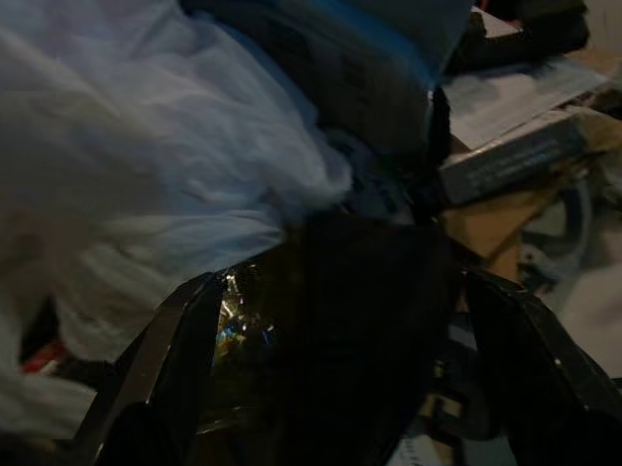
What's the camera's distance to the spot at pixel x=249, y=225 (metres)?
0.149 m.
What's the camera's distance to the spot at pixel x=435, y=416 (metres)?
0.183 m.
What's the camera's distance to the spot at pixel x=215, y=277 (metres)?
0.101 m.
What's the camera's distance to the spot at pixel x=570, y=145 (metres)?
0.249 m.
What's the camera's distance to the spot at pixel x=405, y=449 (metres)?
0.170 m.
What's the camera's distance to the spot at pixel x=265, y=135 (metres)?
0.150 m.
